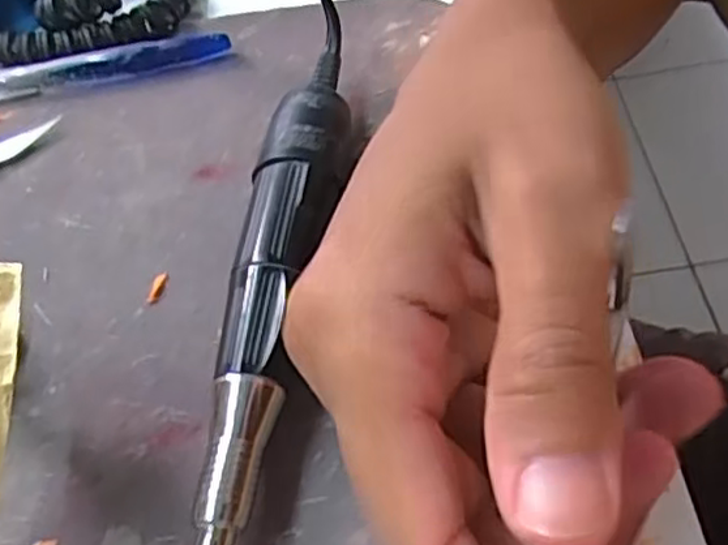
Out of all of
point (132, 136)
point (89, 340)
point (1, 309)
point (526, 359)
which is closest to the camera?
point (526, 359)

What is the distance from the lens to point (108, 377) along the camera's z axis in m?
0.246

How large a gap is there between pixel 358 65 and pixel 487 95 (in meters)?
0.165

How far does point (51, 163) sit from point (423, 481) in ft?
0.709

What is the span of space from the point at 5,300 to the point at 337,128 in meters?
0.116

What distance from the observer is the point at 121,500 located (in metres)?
0.224

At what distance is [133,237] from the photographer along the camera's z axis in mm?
275

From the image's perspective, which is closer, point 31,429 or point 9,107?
point 31,429

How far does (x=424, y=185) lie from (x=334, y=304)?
2.7 centimetres

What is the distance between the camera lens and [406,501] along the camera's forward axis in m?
0.137

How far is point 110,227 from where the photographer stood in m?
0.279

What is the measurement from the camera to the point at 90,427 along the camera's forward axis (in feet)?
0.779

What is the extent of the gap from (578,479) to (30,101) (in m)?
0.276

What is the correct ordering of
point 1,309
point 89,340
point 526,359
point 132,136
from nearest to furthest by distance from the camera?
1. point 526,359
2. point 1,309
3. point 89,340
4. point 132,136

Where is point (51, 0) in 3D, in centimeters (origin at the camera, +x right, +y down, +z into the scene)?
(-12.2, -10.7, 31.4)

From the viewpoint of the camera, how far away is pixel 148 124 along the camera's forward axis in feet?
1.001

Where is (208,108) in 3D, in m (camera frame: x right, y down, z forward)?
(-0.059, -0.062, 0.304)

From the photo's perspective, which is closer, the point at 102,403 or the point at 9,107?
the point at 102,403

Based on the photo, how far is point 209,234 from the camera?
0.274m

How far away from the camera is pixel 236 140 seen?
0.966 ft

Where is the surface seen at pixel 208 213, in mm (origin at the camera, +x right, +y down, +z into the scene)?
(-53, -21, 279)

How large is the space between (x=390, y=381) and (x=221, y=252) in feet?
0.465
